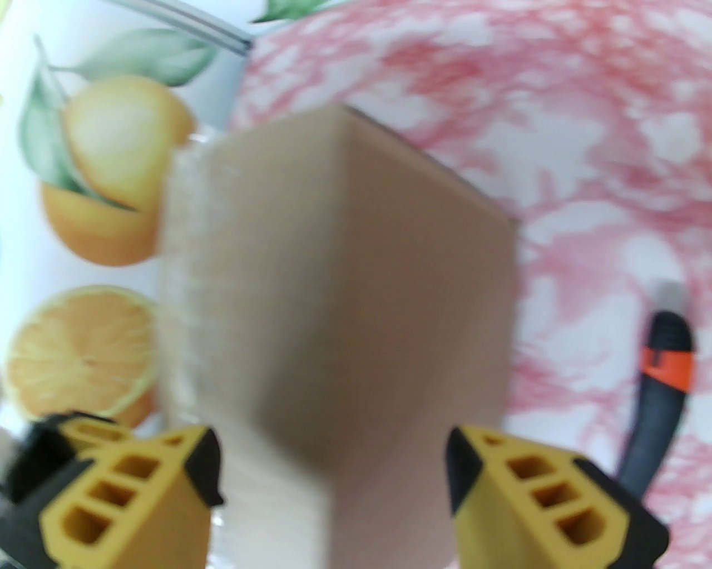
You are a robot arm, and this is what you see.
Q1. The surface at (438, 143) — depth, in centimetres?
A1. 26.1 centimetres

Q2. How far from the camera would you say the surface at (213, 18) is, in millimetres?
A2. 448 millimetres

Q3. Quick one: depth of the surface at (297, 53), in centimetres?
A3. 39.1 centimetres

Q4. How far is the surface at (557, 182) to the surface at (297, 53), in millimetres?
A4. 337 millimetres

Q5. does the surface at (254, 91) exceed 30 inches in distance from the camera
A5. No

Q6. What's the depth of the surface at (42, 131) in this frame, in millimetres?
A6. 339 millimetres

